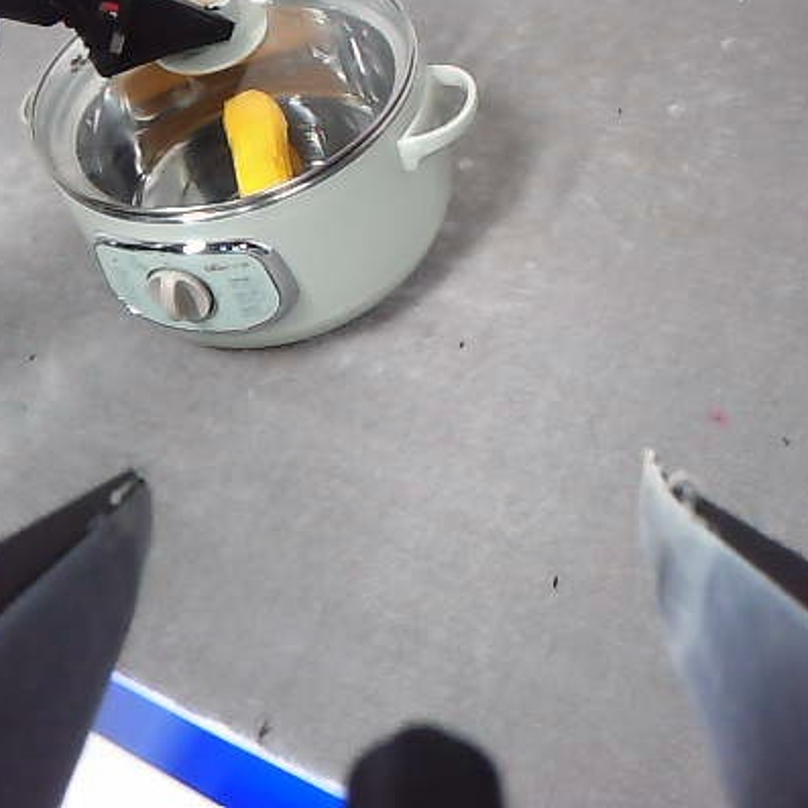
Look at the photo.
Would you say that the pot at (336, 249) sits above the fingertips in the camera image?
Yes.
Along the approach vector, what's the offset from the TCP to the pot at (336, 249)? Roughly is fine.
Approximately 40 centimetres.
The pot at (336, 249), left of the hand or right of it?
Left.
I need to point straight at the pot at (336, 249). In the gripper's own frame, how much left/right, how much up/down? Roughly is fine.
Left by 4 centimetres, then down by 8 centimetres.
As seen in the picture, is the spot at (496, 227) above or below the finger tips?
Above.
